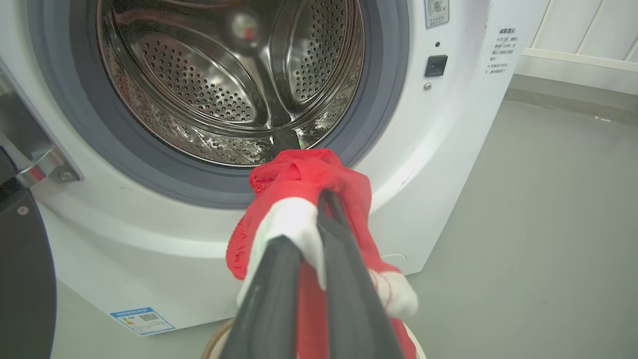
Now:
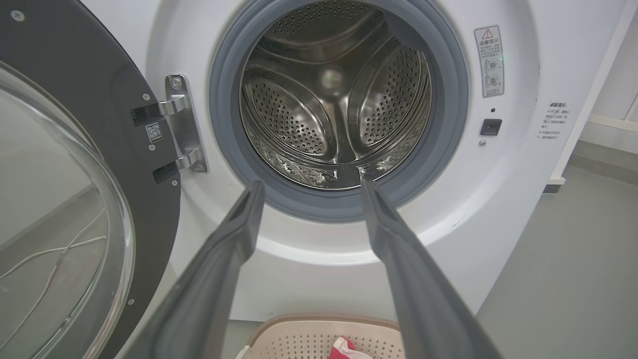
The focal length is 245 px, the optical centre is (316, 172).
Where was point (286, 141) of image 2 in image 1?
[206, 111]
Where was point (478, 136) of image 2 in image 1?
[422, 79]
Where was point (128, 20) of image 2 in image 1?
out of view
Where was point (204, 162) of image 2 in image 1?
[69, 167]
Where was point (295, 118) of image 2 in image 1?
[210, 82]
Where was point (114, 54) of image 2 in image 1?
out of view
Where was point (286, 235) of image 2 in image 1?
[219, 231]
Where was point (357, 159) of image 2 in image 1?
[292, 120]
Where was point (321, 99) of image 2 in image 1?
[236, 54]
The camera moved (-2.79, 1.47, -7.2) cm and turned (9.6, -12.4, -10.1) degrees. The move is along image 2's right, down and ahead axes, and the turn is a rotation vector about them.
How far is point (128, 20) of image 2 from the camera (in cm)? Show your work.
In image 1: out of view, so can't triangulate
Estimated depth ≈ 26.6 cm
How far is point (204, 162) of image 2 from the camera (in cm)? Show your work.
In image 1: (69, 167)
Lens distortion: too large to triangulate
Estimated depth ≈ 36.7 cm
